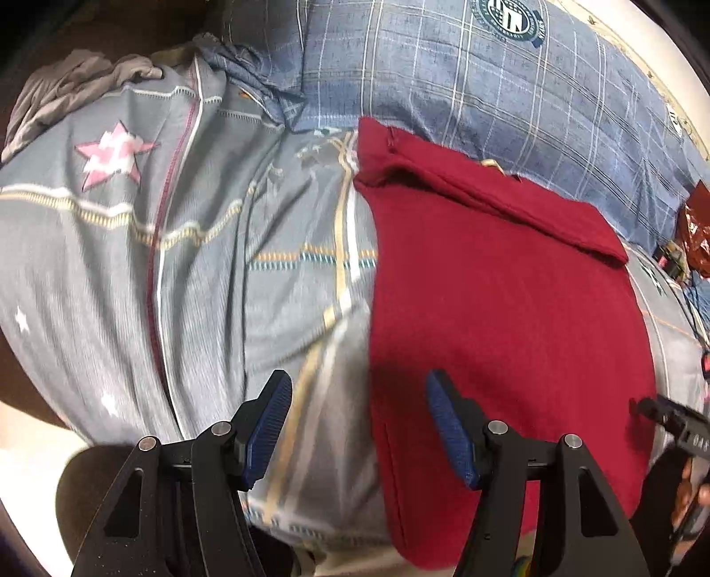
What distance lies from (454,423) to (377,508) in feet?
0.27

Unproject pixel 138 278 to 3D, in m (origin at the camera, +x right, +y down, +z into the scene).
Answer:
(-0.148, -0.016, 0.141)

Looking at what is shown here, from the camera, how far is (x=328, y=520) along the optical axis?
114 mm

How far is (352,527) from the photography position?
0.11 meters

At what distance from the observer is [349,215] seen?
0.747ft

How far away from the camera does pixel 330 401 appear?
0.14 metres

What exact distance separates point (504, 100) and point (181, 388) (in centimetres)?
55.5

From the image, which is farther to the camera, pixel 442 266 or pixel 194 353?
pixel 442 266

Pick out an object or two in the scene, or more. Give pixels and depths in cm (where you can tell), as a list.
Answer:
- dark red garment [510,310]: 18.3 cm
- blue plaid pillow [443,80]: 31.6 cm
- grey patterned bedsheet [199,289]: 17.0 cm
- red packet [692,231]

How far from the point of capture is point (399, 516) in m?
0.11

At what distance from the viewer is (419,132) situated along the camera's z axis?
383 mm

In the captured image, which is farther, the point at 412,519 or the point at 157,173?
the point at 157,173

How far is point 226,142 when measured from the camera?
252mm

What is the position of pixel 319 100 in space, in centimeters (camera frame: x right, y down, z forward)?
(-6.3, -33.0, 35.8)

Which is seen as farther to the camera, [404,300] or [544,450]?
[404,300]

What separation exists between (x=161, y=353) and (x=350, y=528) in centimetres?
15.2

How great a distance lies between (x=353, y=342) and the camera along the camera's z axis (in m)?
0.16

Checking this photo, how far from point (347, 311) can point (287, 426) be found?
7.7 centimetres
